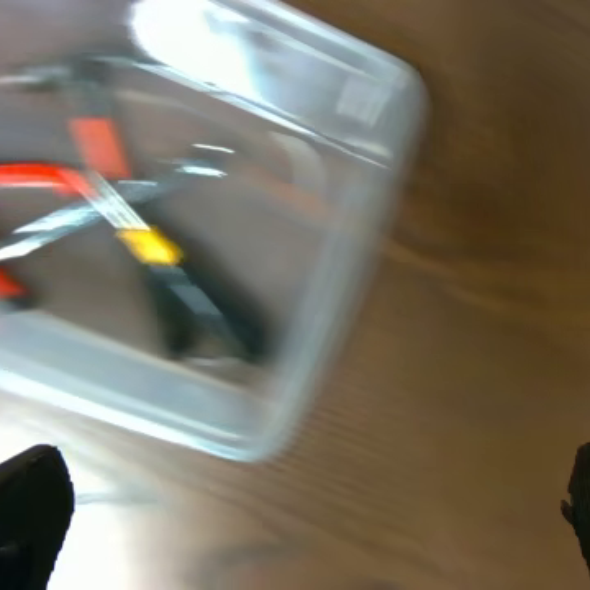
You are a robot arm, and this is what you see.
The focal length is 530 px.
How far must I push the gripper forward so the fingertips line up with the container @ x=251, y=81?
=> 10.7 inches
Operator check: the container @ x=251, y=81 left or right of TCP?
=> Left
